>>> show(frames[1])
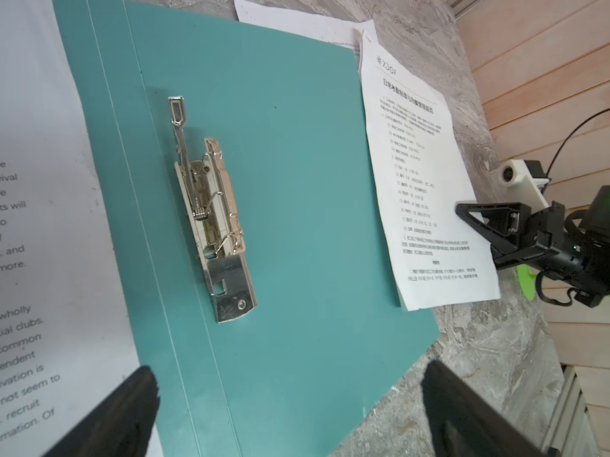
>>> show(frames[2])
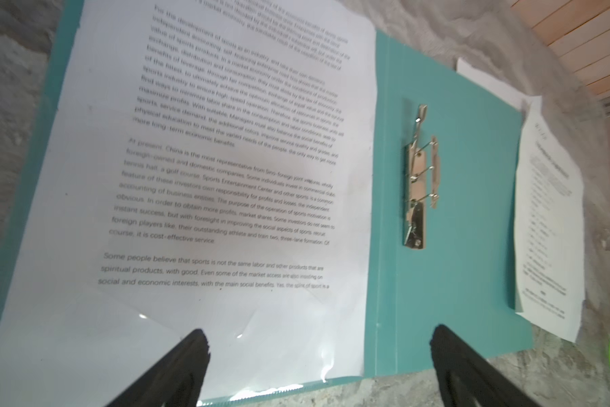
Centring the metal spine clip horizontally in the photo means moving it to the left.
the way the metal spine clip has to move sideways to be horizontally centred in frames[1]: right.
